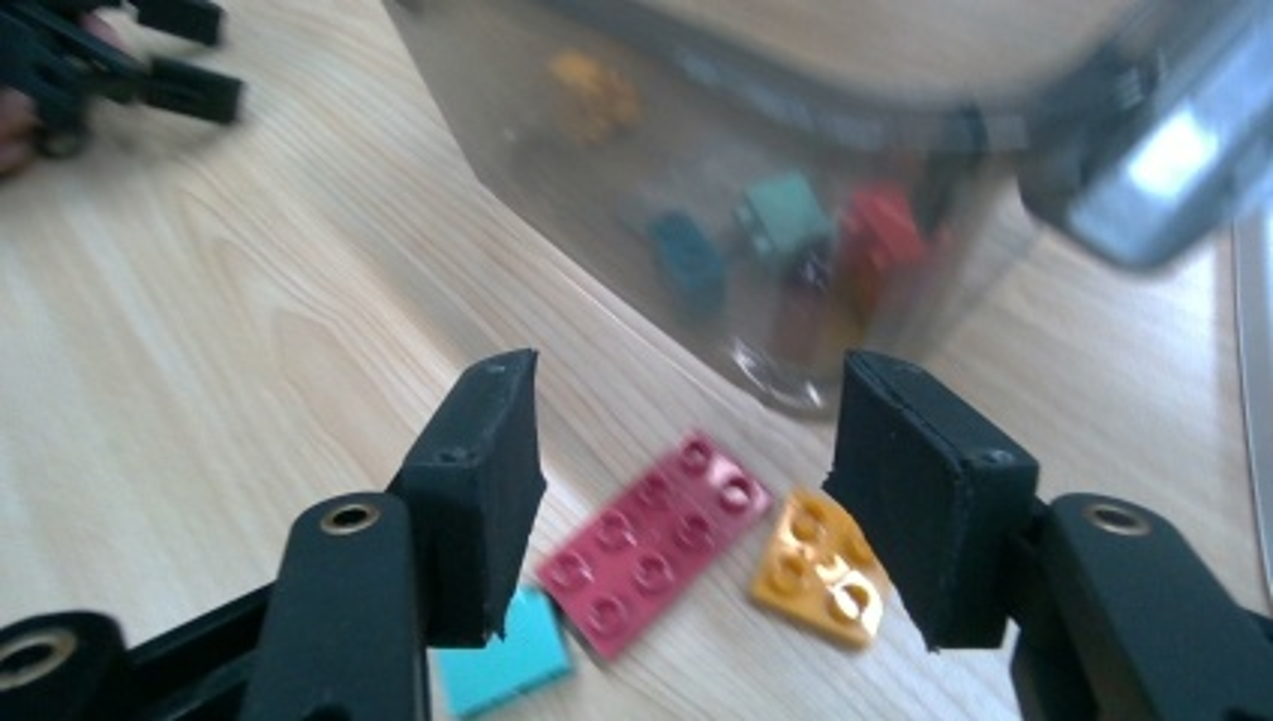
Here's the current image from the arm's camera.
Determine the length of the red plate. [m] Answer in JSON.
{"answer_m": 0.062}

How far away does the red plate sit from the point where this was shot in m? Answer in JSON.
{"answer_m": 0.178}

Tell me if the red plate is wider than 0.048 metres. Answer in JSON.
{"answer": false}

